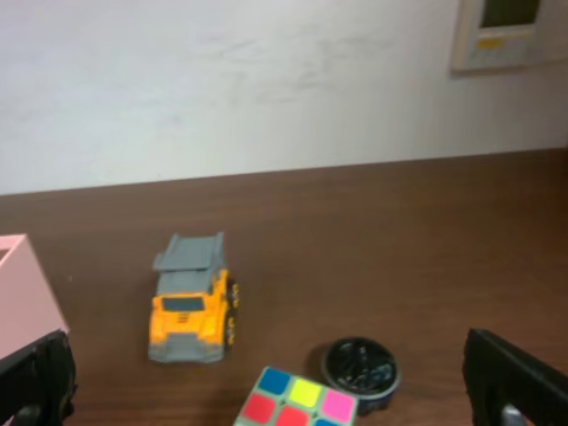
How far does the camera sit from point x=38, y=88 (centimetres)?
52.5
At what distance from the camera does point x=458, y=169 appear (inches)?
24.2
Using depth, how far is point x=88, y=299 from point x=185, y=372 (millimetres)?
143
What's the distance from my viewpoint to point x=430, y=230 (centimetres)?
46.3
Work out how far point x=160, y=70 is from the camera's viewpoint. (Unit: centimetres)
53.6
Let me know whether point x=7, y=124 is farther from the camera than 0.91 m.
nope
